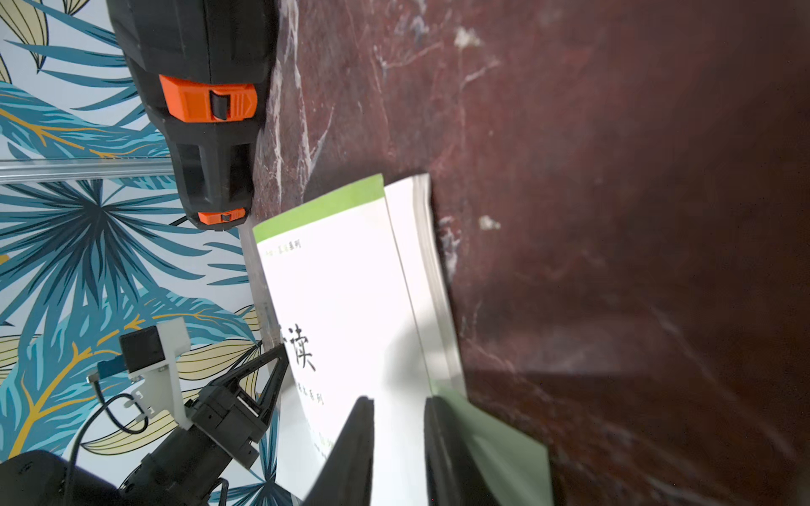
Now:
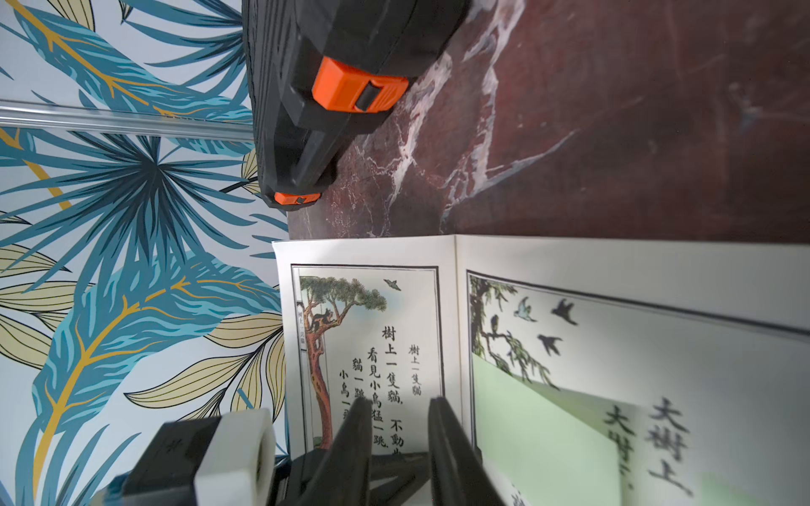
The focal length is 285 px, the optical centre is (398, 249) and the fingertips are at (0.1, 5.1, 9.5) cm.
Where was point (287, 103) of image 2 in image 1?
[159, 123]
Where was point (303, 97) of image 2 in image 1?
[162, 114]
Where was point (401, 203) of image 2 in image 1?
[284, 201]
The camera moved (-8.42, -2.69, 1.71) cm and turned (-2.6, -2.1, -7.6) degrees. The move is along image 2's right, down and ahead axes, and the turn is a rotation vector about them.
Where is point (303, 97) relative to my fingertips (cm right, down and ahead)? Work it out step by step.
Same point in image 1: (162, 114)
Lens distortion: small
Corrected for the turn = (162, 114) rotated by (2.6, 2.1, 7.6) degrees = (194, 72)
Disparity in x = 194 - 303 = -109 px
Pixels from centre = 194 - 398 = -204 px
Depth = (focal length * move right - pixels from centre * move ahead) / disparity = (285 * (-8.42) - (-204) * 1.71) / (-109) = (-2399.7 - (-348.84)) / (-109) = -2050.86 / (-109) = 18.8 cm
Right of the camera ~ -6.3 cm
Down from the camera ~ -9.3 cm
From the fingertips = (right, down, depth) - fingertips = (-6.3, -9.3, 18.8) - (0.1, 5.1, 9.5) = (-6.4, -14.4, 9.3) cm
If I closed now, would that point be between the fingertips? no
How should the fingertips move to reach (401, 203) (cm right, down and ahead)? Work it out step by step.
Same point in image 1: (284, 201)
Lens distortion: small
Corrected for the turn = (284, 201) rotated by (2.6, 2.1, 7.6) degrees = (303, 174)
Disparity in x = 303 - 401 = -98 px
Pixels from centre = 303 - 398 = -95 px
Depth = (focal length * move right - pixels from centre * move ahead) / disparity = (285 * (-8.42) - (-95) * 1.71) / (-98) = (-2399.7 - (-162.45)) / (-98) = -2237.25 / (-98) = 22.8 cm
Right of the camera ~ 0.3 cm
Down from the camera ~ -3.4 cm
From the fingertips = (right, down, depth) - fingertips = (0.3, -3.4, 22.8) - (0.1, 5.1, 9.5) = (0.2, -8.5, 13.3) cm
If I closed now, would that point be between the fingertips? no
